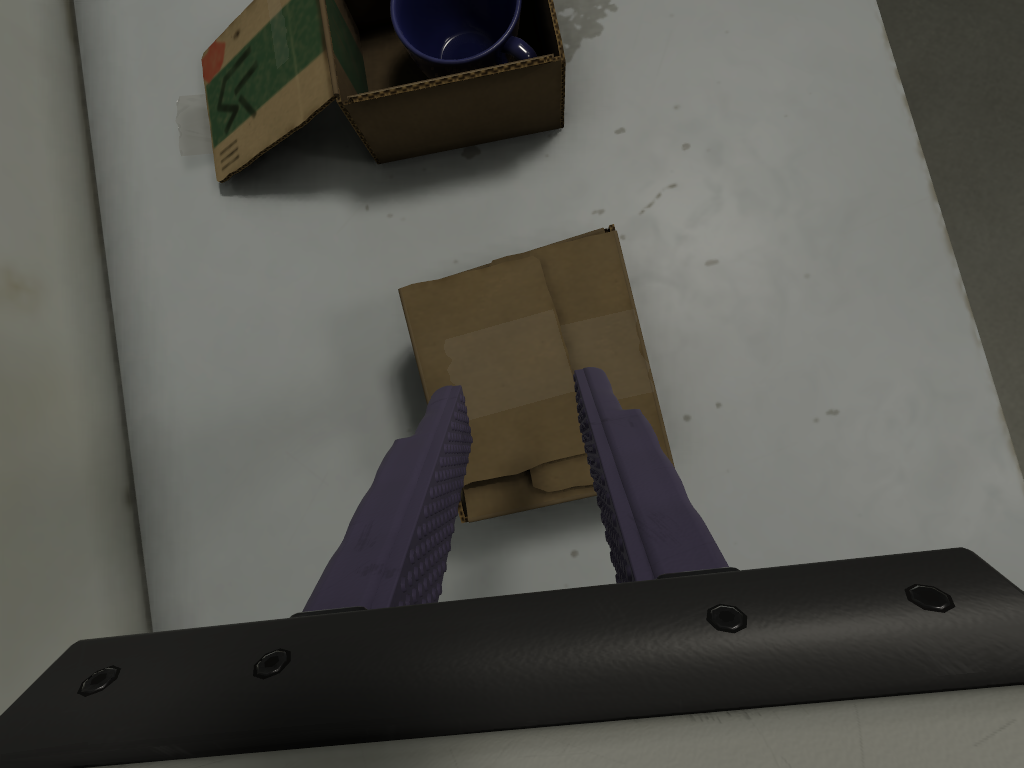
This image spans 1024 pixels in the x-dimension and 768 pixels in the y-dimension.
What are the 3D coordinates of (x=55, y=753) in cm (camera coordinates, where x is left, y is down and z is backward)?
(5.3, 4.3, -6.3)

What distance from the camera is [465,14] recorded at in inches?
15.42

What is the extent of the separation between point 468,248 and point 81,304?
0.916ft

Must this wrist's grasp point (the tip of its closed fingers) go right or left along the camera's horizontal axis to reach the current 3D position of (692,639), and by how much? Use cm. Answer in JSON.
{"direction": "right", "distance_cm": 1.8}

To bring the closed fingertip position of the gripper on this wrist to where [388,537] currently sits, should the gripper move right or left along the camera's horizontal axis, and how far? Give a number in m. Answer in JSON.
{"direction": "left", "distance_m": 0.030}

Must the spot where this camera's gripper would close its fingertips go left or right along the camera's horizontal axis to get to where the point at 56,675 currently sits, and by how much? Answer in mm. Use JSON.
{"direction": "left", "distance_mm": 66}

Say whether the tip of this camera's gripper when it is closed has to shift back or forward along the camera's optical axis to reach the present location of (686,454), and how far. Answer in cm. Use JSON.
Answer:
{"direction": "forward", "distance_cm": 15.9}

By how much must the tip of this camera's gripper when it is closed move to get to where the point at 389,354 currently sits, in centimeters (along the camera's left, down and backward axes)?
(9.2, -3.0, -18.2)

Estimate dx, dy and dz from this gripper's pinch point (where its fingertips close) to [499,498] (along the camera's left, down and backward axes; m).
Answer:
(0.011, 0.053, -0.085)

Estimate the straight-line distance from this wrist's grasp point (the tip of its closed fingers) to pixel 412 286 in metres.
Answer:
0.126

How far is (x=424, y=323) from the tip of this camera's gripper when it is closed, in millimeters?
112

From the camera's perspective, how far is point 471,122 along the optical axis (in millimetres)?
372

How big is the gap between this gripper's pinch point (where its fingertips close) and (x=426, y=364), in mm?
103

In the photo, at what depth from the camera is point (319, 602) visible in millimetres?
97

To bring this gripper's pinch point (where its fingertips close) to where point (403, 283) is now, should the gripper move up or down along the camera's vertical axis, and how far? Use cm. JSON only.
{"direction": "up", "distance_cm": 8.2}

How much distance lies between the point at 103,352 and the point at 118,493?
10.4 cm

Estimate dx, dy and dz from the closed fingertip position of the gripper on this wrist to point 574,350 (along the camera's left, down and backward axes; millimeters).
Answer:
(-30, -27, -85)

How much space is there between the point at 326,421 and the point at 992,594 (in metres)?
0.377

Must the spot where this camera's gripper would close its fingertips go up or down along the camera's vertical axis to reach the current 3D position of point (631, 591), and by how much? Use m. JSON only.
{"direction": "down", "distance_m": 0.020}

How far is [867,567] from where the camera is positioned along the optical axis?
7.2 cm
